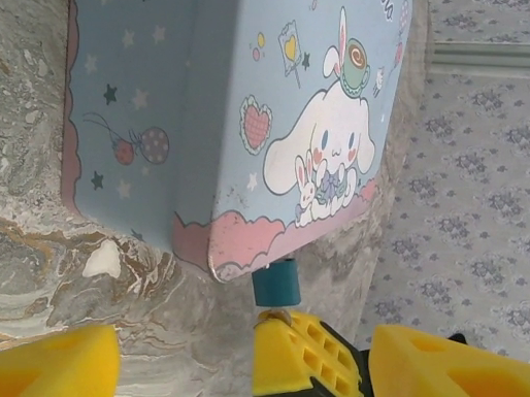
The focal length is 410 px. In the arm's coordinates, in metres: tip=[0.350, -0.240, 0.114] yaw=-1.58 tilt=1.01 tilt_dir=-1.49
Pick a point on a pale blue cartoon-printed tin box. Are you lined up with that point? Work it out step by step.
Pale blue cartoon-printed tin box: at (231, 81)
Where the gripper would land, going straight down: (9, 242)
Offset right in the picture ≈ 0.028 m
Offset up in the picture ≈ 0.055 m
Picture right, in the arm's axes = (cos(yaw), sin(yaw)) = (cos(-1.58), sin(-1.58)) = (-0.009, -1.000)
Picture up, in the arm's axes = (-sin(yaw), cos(yaw)) = (1.000, -0.009)
Move = offset right * picture right + offset up * picture up = 0.028 * (-0.009, -1.000) + 0.055 * (1.000, -0.009) = (0.055, -0.028) m
New position = tip + move = (0.350, -0.240) + (0.055, -0.028) = (0.405, -0.268) m
Distance to move = sqrt(0.055^2 + (-0.028)^2) = 0.062 m
Lined up (within 0.02 m)? 0.062 >= 0.02, so no
